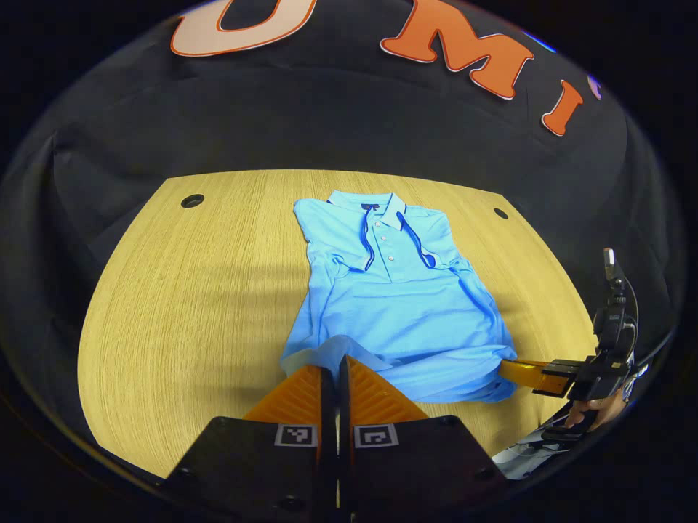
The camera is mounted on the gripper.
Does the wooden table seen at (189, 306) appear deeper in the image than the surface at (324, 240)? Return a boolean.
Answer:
False
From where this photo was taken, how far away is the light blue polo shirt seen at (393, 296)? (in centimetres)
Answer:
Approximately 32.7 cm.
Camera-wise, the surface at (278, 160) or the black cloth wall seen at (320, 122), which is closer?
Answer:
Looks like the black cloth wall seen at (320, 122).
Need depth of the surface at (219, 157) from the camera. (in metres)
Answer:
Depth: 0.449 m.
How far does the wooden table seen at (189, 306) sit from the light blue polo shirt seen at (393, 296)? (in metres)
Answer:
0.288 m
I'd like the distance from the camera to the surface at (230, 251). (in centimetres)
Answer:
I'd estimate 33.9 cm.
